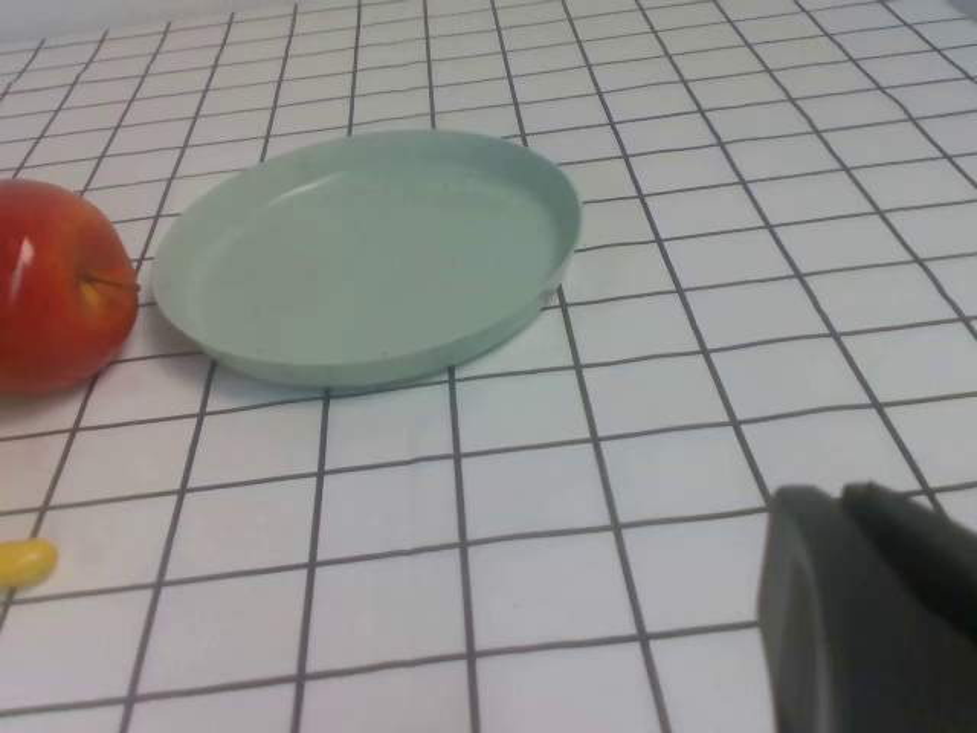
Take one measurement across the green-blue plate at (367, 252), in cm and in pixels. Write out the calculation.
True span ≈ 18.5 cm
Edge pixels: (152, 294), (580, 231)
Span in the image = √((580 - 152)² + (294 - 231)²) = 433 px
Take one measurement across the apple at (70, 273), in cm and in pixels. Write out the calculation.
True span ≈ 7.7 cm
Edge pixels: (70, 193), (70, 390)
Span in the image = 390 - 193 = 197 px
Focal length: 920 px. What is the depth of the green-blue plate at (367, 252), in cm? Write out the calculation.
Distance from the camera = focal length × true span / span in the image = 920 × 18.5 / 433 = 39.3 cm
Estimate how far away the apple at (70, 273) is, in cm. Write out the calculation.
Distance from the camera = focal length × true span / span in the image = 920 × 7.7 / 197 = 36.0 cm
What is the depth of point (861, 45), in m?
0.550
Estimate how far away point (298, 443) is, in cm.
34.7
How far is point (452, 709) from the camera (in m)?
0.263
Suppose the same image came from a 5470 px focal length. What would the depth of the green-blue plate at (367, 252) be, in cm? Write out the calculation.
Distance from the camera = focal length × true span / span in the image = 5470 × 18.5 / 433 = 233.7 cm
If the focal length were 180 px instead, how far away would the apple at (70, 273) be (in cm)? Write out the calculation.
Distance from the camera = focal length × true span / span in the image = 180 × 7.7 / 197 = 7.0 cm
